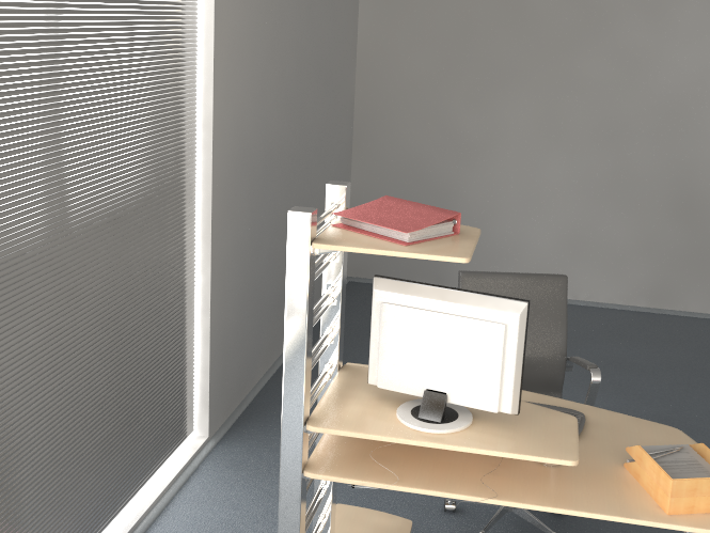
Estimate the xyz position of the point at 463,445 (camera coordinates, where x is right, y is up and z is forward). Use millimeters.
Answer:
(329, -540, 2880)

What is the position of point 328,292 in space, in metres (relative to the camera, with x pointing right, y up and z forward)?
(-0.09, -0.09, 3.28)

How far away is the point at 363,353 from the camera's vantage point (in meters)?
6.11

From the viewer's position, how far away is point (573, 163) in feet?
23.2

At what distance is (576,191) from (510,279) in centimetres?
317

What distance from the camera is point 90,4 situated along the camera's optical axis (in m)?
3.25

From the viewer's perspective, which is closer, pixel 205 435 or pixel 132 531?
pixel 132 531

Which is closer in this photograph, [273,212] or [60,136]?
[60,136]

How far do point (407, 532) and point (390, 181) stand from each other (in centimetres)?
398

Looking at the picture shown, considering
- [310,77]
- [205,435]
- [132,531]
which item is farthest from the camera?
[310,77]

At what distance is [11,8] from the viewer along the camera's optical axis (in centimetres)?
280

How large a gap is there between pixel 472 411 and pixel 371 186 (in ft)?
14.7

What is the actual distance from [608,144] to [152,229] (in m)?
4.14

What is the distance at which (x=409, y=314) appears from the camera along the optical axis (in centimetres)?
303

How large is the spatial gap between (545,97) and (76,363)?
4581 millimetres

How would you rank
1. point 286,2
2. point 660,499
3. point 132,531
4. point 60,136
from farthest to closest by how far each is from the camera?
1. point 286,2
2. point 132,531
3. point 60,136
4. point 660,499

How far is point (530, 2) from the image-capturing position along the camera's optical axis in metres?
6.84

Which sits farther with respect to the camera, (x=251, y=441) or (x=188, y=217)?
(x=251, y=441)

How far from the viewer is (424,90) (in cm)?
717

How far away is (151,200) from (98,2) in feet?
2.97

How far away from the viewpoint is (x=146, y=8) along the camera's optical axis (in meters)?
3.68

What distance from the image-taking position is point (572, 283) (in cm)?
731

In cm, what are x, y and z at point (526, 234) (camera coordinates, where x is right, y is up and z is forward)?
(133, 25, 729)
